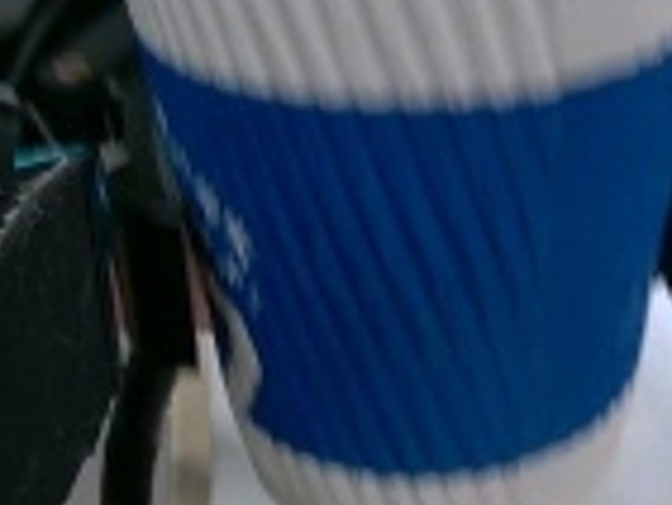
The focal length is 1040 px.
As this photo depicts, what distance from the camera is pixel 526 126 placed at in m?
0.102

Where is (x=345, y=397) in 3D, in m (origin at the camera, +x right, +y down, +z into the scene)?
(0.001, 0.017, 0.119)

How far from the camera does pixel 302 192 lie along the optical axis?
108 mm

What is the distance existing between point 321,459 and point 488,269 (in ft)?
0.111

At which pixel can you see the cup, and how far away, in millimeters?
[421,154], 102 millimeters

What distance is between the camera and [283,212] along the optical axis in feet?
0.360

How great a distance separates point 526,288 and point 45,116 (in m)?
0.078

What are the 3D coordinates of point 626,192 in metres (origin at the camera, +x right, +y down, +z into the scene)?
(0.032, -0.006, 0.111)

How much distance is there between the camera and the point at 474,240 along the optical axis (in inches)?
4.19

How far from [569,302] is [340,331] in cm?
2.5

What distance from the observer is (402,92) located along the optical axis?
0.099 metres

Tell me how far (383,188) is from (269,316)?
0.023 metres

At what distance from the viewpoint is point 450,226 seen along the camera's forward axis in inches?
4.17

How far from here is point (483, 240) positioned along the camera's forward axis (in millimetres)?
107

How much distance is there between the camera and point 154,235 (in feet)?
0.460
